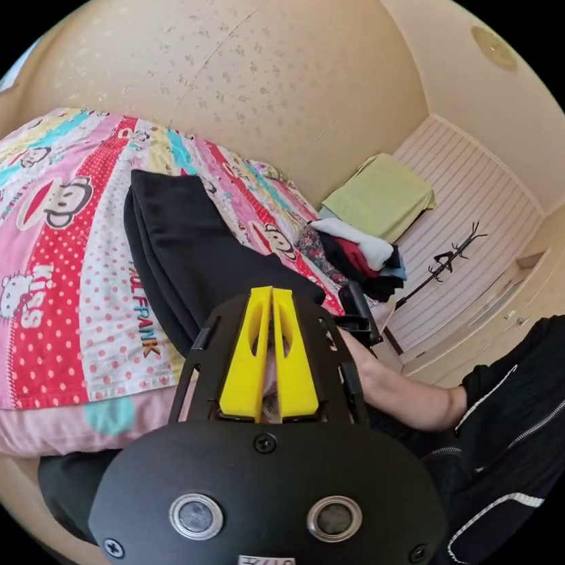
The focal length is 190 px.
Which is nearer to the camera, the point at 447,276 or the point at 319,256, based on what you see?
the point at 319,256

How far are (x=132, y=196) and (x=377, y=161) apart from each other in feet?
8.492

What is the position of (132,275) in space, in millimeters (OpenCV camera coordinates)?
(-215, -13, 228)

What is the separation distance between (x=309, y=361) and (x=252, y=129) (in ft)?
5.592

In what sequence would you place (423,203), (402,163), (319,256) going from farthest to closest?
(402,163) > (423,203) > (319,256)

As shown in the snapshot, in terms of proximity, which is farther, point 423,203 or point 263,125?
point 423,203

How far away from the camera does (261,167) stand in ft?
4.458

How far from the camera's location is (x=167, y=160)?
0.563m

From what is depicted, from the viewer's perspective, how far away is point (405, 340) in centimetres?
222.6

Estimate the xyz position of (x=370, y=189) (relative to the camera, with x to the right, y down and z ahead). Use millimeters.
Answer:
(1030, -1096, 2004)

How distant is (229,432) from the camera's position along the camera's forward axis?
0.045 meters

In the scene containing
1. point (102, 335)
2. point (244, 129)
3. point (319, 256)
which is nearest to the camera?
point (102, 335)

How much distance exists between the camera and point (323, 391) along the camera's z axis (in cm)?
6.5

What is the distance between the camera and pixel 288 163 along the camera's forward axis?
5.414 ft

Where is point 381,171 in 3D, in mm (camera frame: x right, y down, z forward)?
(1189, -1331, 1937)

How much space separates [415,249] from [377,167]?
1104mm

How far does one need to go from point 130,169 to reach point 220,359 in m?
0.619

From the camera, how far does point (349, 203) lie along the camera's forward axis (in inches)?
83.78

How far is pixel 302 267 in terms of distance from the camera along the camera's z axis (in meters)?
0.631

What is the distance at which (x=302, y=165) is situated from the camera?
174.2 cm

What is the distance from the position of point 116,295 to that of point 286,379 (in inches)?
9.79

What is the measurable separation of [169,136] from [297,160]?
1.223 meters

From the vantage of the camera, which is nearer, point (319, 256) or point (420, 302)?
point (319, 256)
